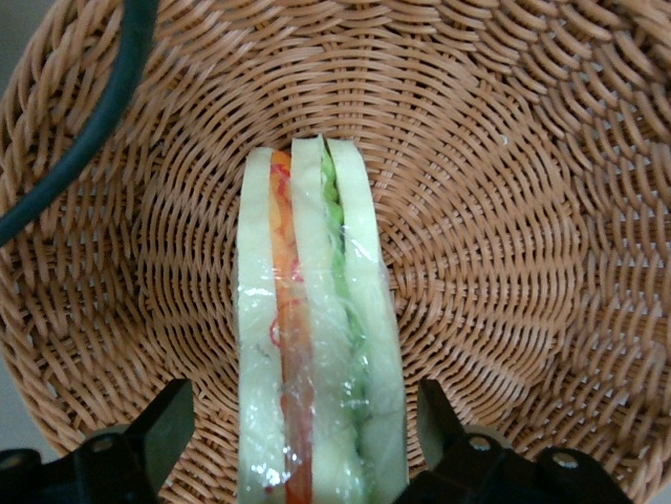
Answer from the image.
the round reddish-brown wicker basket at (492, 210) side relative to gripper (left/right) = right
the sandwich at (315, 315) lateral displacement relative to the gripper (cm; positive means right) = 0.5
the sandwich at (315, 315) vertical alignment error from the gripper axis, hand camera (cm; count down as positive) = -4.0
